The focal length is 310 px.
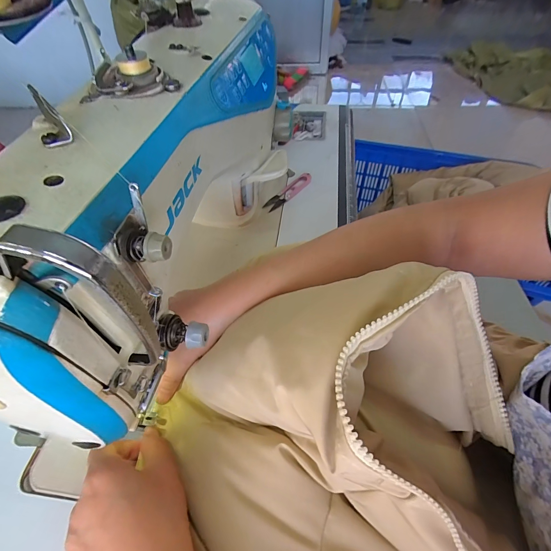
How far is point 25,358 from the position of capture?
0.391 ft

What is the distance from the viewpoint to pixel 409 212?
0.290 m

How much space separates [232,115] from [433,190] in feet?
2.850

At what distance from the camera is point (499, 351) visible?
0.924ft

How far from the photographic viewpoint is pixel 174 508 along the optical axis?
19.7 cm

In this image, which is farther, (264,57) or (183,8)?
(264,57)

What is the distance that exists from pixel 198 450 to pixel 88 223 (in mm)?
185

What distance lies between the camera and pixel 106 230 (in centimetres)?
14.7

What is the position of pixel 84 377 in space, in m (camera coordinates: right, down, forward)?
(-0.090, 0.048, 0.146)

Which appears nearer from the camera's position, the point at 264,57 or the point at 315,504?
the point at 315,504

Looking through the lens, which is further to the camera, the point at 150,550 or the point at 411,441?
the point at 411,441

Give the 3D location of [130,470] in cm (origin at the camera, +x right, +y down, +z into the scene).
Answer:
(-10.1, 13.6, 21.6)

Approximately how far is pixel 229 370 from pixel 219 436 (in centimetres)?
5.1

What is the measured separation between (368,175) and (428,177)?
0.235 m

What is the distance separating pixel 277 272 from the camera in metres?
0.268

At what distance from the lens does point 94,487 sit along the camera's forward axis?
7.86 inches

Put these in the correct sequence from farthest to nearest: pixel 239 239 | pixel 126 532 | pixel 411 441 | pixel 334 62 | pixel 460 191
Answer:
1. pixel 334 62
2. pixel 460 191
3. pixel 239 239
4. pixel 411 441
5. pixel 126 532

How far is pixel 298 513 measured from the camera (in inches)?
7.60

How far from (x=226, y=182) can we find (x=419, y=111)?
1959 mm

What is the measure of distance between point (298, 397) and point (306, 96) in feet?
7.946

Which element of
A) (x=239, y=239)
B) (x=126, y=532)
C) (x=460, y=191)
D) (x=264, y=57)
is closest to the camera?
(x=126, y=532)

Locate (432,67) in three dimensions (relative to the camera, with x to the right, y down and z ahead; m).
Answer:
(1.163, -1.537, 2.278)

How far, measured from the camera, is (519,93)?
75.29 inches
